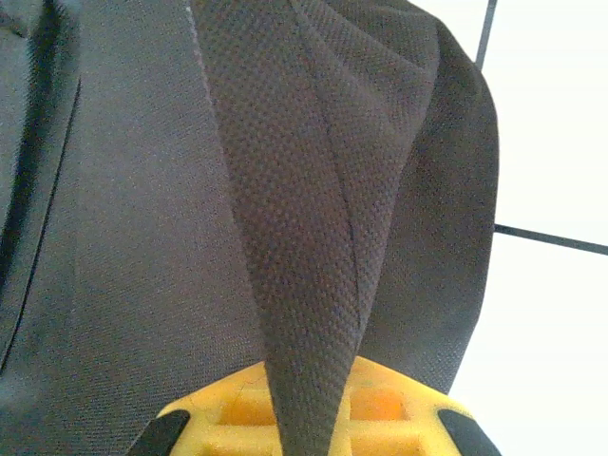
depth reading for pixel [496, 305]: 0.169m.
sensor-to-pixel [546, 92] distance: 0.151m.
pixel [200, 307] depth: 0.140m.
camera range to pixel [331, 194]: 0.063m.
